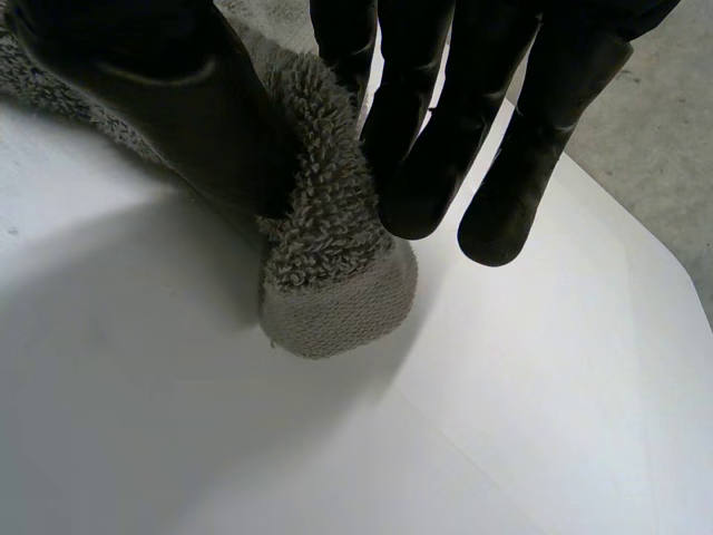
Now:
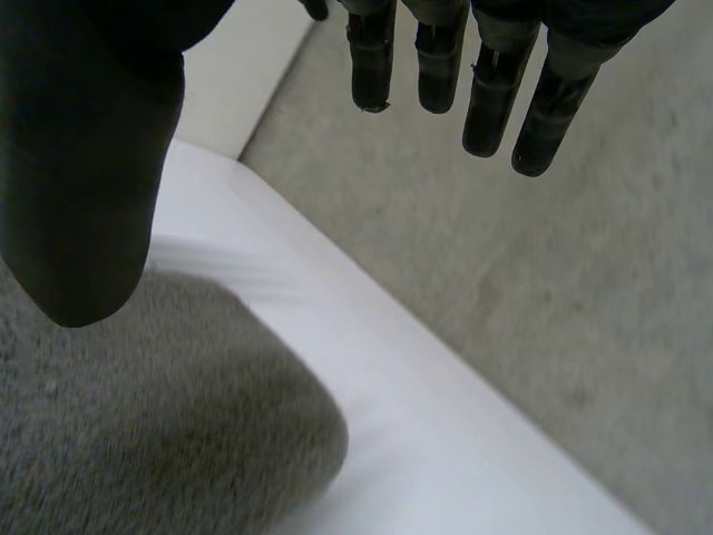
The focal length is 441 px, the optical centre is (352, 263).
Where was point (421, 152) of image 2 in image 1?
out of view
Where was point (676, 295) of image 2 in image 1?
out of view
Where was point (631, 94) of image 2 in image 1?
out of view
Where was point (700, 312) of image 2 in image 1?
out of view
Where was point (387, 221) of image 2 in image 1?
out of view
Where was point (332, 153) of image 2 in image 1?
out of view
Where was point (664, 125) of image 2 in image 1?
out of view
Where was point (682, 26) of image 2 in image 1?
out of view
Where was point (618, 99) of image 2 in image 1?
out of view
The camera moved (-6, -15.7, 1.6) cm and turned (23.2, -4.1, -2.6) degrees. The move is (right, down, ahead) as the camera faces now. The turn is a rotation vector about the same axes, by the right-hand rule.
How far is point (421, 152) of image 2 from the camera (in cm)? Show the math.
Same point in image 1: out of view, so can't triangulate
Depth ≈ 70.0 cm
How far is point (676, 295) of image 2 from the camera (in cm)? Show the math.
Same point in image 1: out of view, so can't triangulate
Depth ≈ 53.5 cm
